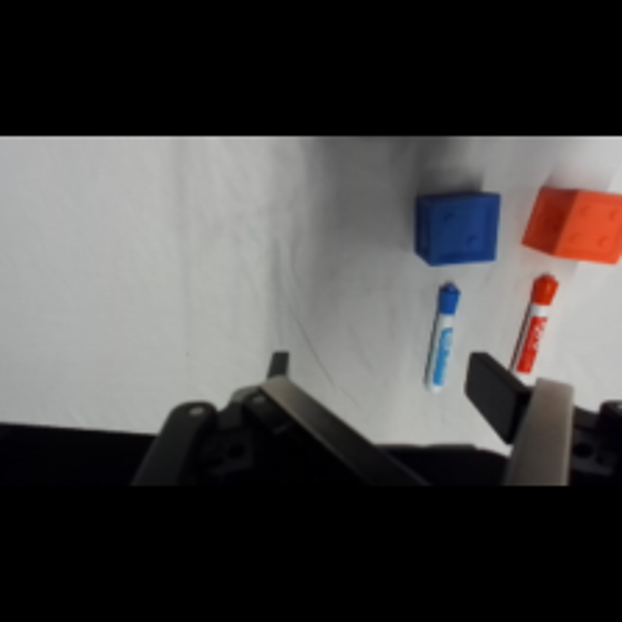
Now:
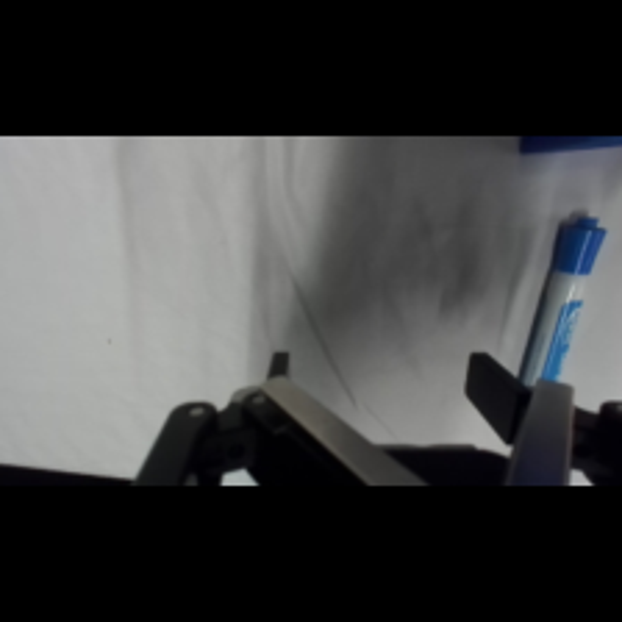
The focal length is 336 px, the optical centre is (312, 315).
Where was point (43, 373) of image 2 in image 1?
[145, 373]
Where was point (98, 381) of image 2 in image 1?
[179, 377]
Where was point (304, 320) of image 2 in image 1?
[301, 338]
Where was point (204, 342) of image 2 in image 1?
[243, 352]
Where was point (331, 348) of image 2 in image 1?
[317, 353]
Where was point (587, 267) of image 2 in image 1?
[448, 309]
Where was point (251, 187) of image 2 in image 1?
[270, 270]
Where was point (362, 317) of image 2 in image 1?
[333, 336]
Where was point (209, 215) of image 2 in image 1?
[247, 284]
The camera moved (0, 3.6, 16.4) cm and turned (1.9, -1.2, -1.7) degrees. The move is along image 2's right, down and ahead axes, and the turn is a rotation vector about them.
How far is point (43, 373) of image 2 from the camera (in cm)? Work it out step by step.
In image 1: (145, 373)
Lens distortion: small
Corrected for the turn = (145, 373) rotated by (-1.9, 1.2, 1.7) degrees = (151, 379)
Parallax in x = 151 - 43 = 108 px
Pixels from centre = 151 - 312 = -161 px
Depth = (focal length * move right - pixels from centre * move ahead) / parallax = (336 * 0 - (-161) * 16.4) / 108 = (0 - (-2640.4)) / 108 = 2640.4 / 108 = 24.4 cm
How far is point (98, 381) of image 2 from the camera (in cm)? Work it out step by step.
In image 1: (179, 377)
Lens distortion: small
Corrected for the turn = (179, 377) rotated by (-1.9, 1.2, 1.7) degrees = (184, 384)
Parallax in x = 184 - 98 = 86 px
Pixels from centre = 184 - 312 = -128 px
Depth = (focal length * move right - pixels from centre * move ahead) / parallax = (336 * 0 - (-128) * 16.4) / 86 = (0 - (-2099.2)) / 86 = 2099.2 / 86 = 24.4 cm
